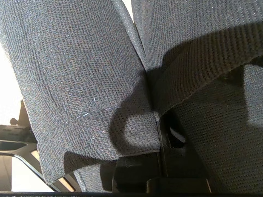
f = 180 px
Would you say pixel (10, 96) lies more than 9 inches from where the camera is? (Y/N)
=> Y
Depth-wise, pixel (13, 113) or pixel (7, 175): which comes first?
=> Going with pixel (7, 175).
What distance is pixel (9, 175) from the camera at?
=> Roughly 12.8 inches from the viewpoint.
